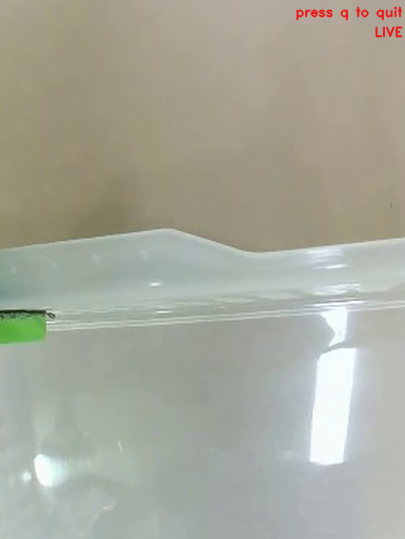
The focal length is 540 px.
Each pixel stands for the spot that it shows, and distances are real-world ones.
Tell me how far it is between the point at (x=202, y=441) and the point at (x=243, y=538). 4.3 cm
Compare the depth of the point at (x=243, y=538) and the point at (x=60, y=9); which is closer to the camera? the point at (x=243, y=538)
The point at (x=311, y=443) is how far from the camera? 19.1 cm
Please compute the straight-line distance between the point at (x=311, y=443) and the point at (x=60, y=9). 22.7 cm
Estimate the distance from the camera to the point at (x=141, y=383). 20.9 cm
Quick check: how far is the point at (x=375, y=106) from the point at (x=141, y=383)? 14.2 cm
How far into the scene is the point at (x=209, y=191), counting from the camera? 20.8 cm
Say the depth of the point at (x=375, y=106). 19.5 cm
